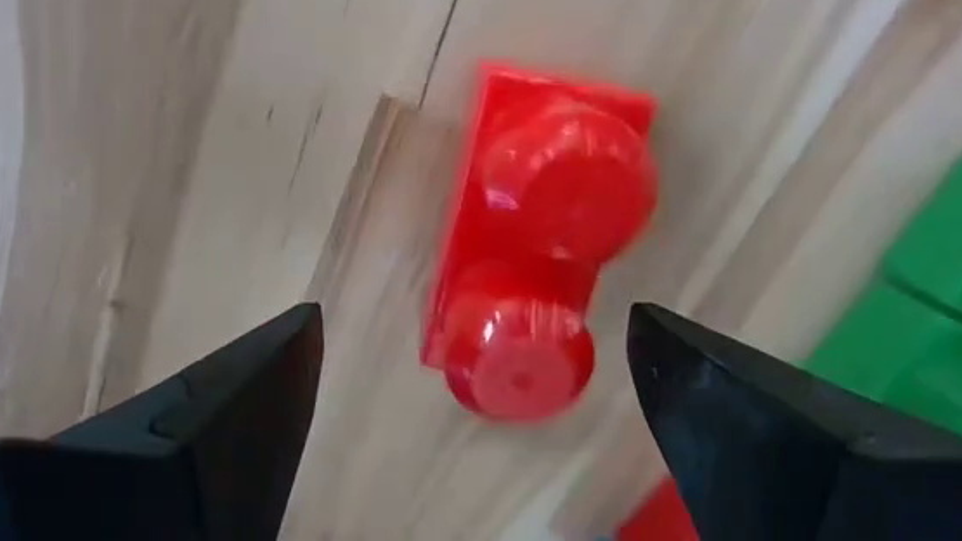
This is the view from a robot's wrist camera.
how big is the red two-stud block lengthwise
Answer: approx. 6.3 centimetres
How wide should I open the fingers to get around the red two-stud block?
Answer: approx. 2.8 centimetres
How far from the camera would you say the red two-stud block is?
Answer: approx. 9.4 centimetres
